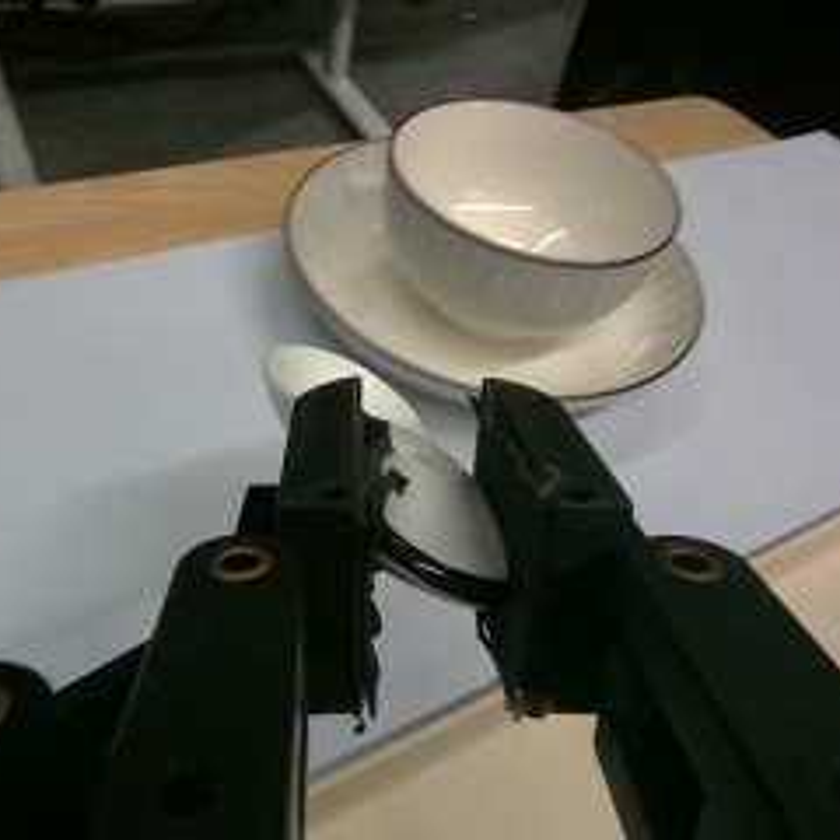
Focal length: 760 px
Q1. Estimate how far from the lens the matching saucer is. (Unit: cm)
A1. The distance from the camera to the matching saucer comes out to 31.4 cm.

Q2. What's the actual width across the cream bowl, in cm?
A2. The estimated width of the cream bowl is 11.1 cm.

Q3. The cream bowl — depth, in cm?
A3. From the viewpoint of this photo, the cream bowl is 33.9 cm away.

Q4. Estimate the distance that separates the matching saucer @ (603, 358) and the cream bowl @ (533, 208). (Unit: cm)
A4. Going straight from the matching saucer @ (603, 358) to the cream bowl @ (533, 208) covers 7.7 cm.

